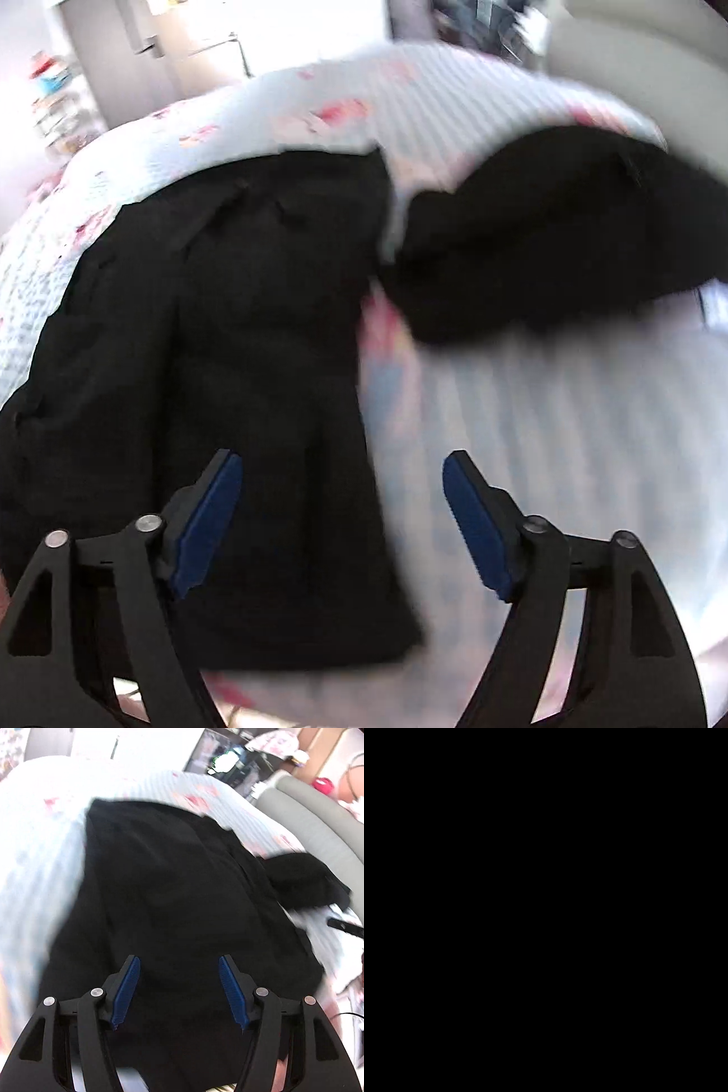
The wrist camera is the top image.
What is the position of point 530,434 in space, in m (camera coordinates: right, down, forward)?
(0.114, 0.047, 0.213)

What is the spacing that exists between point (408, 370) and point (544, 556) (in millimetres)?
192

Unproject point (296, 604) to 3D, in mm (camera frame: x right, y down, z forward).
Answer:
(-36, 136, 159)

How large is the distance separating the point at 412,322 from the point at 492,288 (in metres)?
0.067

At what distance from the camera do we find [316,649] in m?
0.141

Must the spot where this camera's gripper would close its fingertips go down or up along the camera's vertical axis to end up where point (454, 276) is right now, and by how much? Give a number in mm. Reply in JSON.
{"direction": "up", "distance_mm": 106}

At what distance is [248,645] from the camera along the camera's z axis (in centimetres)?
14.1

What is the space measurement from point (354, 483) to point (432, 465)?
5.0cm

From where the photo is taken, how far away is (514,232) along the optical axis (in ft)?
0.743

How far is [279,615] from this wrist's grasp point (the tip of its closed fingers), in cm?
11.4

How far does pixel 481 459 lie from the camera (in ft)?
0.684

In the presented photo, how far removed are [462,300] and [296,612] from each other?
0.779 ft

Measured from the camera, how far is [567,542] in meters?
0.064

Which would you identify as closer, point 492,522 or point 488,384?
point 492,522

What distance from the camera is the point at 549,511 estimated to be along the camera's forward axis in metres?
0.179

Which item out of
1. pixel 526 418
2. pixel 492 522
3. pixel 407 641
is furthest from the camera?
pixel 526 418

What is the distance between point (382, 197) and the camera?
37.6 centimetres

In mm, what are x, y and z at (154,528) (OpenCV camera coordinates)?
(-50, 39, 64)

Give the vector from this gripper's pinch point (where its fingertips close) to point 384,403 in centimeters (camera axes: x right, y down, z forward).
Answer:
(2.2, -1.2, 10.7)

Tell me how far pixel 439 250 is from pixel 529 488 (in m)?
0.189

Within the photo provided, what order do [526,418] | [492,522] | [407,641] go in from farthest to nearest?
[526,418]
[407,641]
[492,522]

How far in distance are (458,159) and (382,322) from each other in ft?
1.122

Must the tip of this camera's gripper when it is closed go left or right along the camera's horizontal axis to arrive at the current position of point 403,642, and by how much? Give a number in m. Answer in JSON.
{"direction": "right", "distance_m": 0.033}

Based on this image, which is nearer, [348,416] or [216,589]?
[216,589]

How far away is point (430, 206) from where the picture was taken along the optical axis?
0.313 meters

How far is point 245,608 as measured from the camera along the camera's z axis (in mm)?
155

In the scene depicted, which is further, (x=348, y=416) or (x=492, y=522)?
(x=348, y=416)
